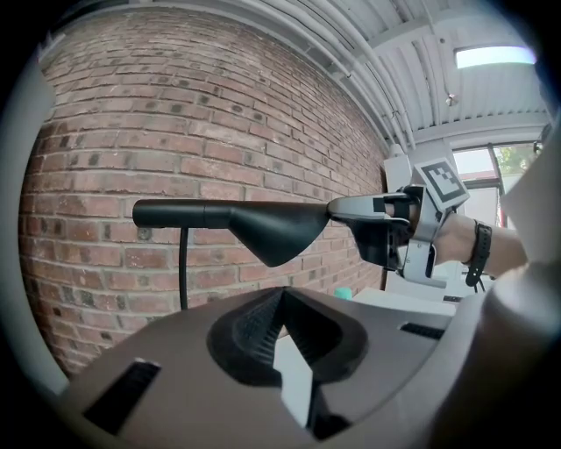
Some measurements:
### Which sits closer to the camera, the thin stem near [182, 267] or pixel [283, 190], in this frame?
The thin stem near [182, 267].

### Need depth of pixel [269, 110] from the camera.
~42.3 cm.

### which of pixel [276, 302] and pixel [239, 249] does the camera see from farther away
Pixel [239, 249].

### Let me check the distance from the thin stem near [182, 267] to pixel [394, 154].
~230.3 cm.

